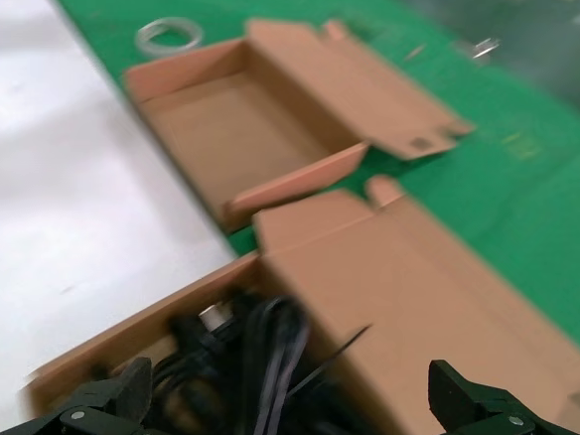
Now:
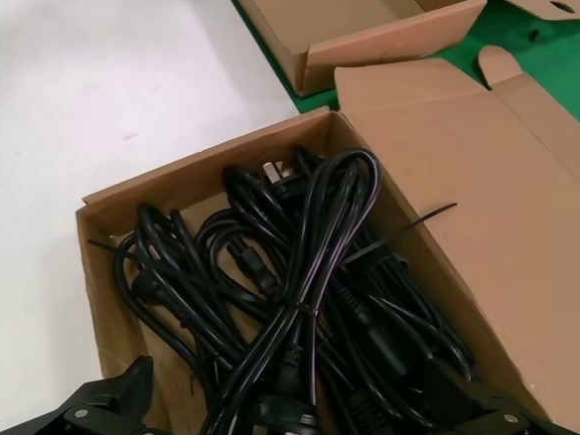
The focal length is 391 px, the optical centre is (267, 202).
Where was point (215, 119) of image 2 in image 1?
[152, 263]
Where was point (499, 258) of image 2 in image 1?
[411, 369]
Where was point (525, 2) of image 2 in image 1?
[396, 143]
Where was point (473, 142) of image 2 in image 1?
[376, 263]
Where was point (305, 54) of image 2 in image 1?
[231, 202]
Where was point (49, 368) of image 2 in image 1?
out of view
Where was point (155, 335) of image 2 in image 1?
out of view
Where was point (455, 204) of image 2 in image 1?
[371, 324]
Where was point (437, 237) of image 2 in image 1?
[362, 360]
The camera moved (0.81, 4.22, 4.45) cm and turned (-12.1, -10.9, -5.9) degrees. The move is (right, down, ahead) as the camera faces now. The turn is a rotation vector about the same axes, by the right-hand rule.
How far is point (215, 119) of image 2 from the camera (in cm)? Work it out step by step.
Same point in image 1: (152, 263)
Lens distortion: small
Without the rotation = (152, 263) rotated by (12.1, 10.9, 5.9) degrees = (229, 171)
Disparity in y = 171 - 119 = 52 px
Pixels from centre = 171 - 202 = -31 px
Depth = (focal length · move down - pixels from centre · move ahead) / disparity = (391 · 4.22 - (-31) · 4.45) / 52 = (1650.02 - (-137.95)) / 52 = 1787.97 / 52 = 34.4 cm
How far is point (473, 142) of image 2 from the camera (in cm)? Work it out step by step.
Same point in image 1: (376, 263)
Lens distortion: small
Without the rotation = (376, 263) rotated by (12.1, 10.9, 5.9) degrees = (456, 197)
Disparity in y = 197 - 142 = 55 px
Pixels from centre = 197 - 202 = -5 px
Depth = (focal length · move down - pixels from centre · move ahead) / disparity = (391 · 4.22 - (-5) · 4.45) / 55 = (1650.02 - (-22.25)) / 55 = 1672.27 / 55 = 30.4 cm
